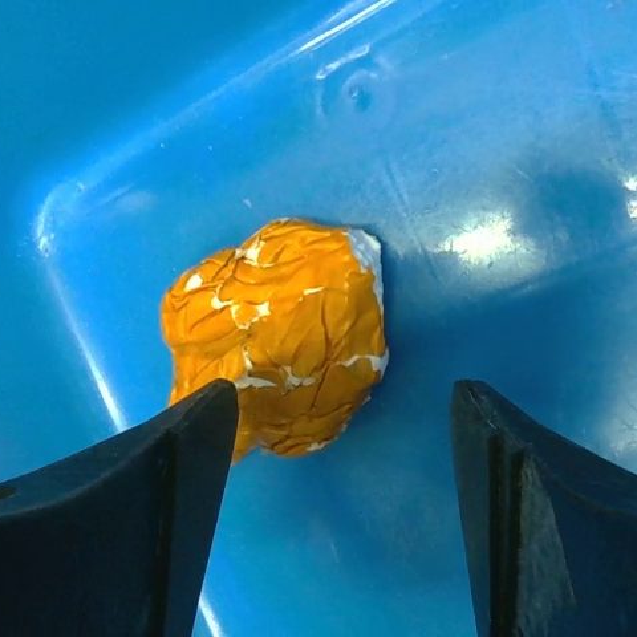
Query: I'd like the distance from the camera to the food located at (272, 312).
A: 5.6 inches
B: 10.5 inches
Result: A
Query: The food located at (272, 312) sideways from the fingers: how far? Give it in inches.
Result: left by 0.6 inches
